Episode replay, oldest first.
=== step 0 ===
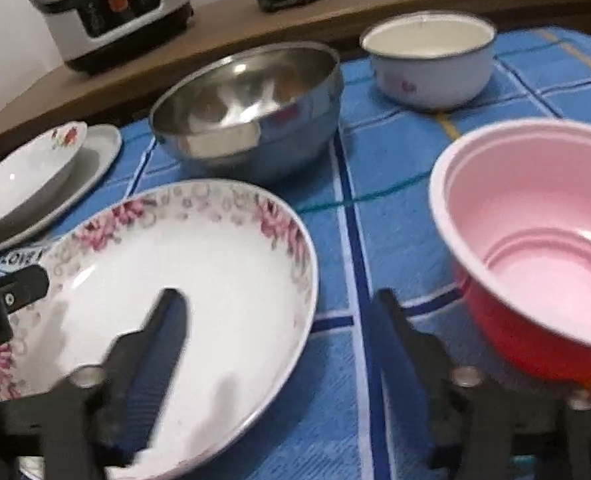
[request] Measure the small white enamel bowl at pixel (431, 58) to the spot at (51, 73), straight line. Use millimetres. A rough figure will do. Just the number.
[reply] 813
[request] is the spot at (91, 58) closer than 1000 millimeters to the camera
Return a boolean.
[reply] true
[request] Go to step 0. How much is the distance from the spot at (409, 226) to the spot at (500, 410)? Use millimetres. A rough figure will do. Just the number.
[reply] 138
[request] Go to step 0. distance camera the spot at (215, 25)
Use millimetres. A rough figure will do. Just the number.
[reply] 486
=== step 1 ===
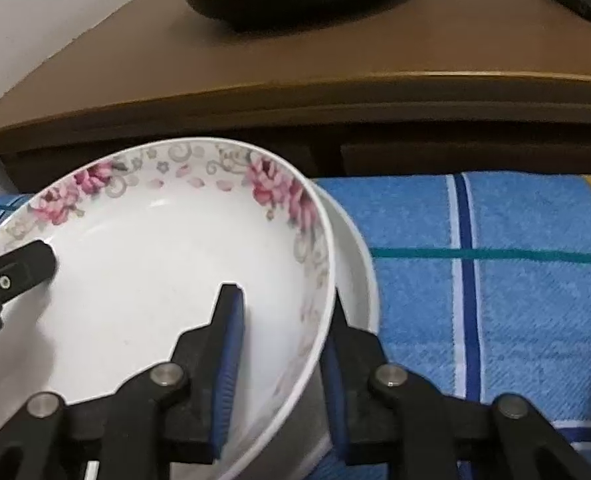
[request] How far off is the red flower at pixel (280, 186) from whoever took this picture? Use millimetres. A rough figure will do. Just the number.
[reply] 147
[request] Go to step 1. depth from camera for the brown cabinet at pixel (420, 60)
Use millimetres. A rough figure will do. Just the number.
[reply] 196
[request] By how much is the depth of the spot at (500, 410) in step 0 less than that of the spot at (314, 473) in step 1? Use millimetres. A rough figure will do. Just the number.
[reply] 55
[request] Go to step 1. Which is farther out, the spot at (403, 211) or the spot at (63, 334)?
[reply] spot at (403, 211)
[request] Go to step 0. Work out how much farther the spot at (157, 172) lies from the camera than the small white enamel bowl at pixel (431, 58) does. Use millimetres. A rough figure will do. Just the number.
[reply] 76
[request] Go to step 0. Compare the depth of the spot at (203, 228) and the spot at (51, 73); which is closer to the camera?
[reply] spot at (203, 228)
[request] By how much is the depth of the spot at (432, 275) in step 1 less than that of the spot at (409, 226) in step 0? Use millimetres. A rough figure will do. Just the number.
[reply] 34
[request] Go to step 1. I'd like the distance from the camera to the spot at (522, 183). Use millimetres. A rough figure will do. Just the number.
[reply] 183
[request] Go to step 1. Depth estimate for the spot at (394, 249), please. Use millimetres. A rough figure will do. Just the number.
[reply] 177
